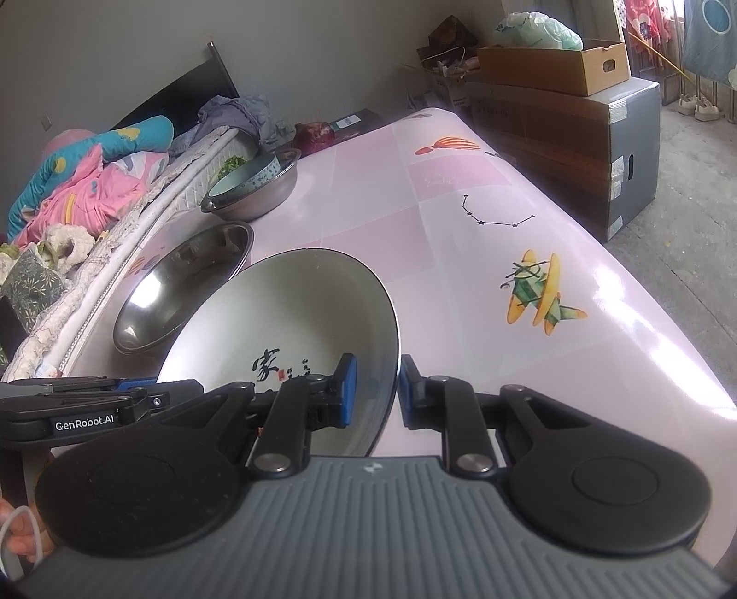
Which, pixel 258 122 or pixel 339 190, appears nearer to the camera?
pixel 339 190

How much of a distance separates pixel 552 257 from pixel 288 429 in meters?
0.21

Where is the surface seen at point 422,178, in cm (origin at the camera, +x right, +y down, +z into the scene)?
(5.4, -11.3, 36.9)

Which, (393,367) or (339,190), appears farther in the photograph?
(339,190)

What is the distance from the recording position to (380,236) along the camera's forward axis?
0.31m

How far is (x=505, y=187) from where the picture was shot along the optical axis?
315 mm

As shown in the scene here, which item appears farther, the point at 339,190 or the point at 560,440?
the point at 339,190

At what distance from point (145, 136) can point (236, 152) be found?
483mm

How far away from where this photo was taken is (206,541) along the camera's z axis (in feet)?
0.11

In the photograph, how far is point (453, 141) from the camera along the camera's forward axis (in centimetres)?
44.2

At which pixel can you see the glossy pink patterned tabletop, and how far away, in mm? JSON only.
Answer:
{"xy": [645, 331], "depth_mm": 154}

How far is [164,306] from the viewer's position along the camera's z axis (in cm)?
36.1

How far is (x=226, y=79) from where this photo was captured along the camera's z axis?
1.59 m

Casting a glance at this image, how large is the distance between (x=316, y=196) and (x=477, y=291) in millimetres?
284

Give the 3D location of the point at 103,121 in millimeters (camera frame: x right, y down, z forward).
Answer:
(-1791, -1055, 1578)

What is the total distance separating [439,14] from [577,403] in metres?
2.03

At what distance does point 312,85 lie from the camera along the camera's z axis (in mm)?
1718

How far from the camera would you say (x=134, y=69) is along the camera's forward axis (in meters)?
1.44
